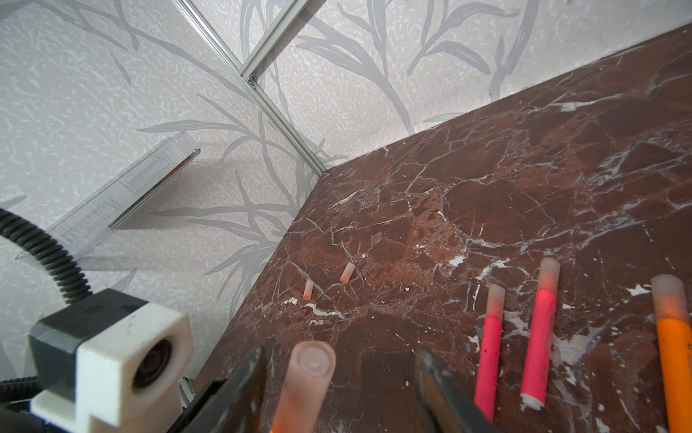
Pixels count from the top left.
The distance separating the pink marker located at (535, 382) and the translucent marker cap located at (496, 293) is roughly 8.1 cm.
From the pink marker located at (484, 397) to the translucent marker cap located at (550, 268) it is 13.6 cm.
